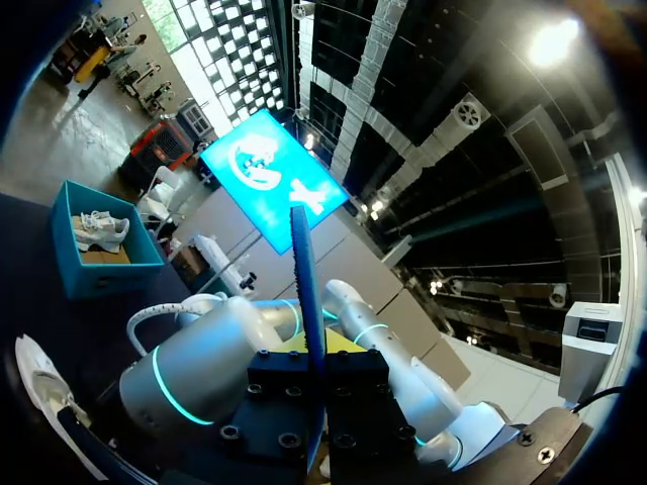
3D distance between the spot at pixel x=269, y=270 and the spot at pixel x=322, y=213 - 102.5 cm
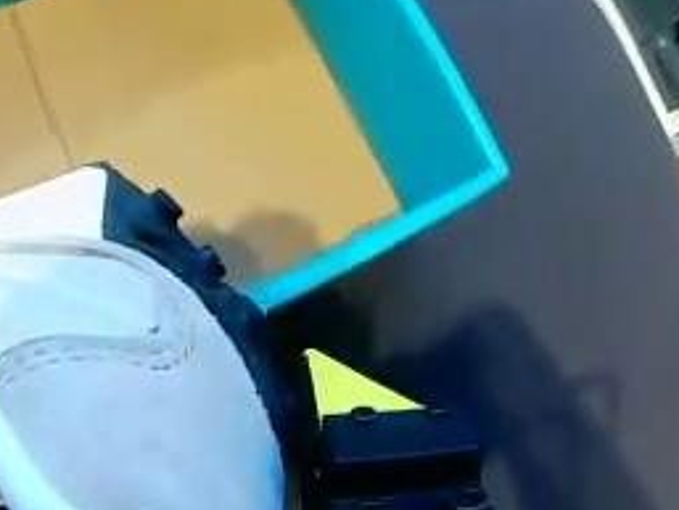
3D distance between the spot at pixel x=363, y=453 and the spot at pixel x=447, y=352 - 35.9 cm
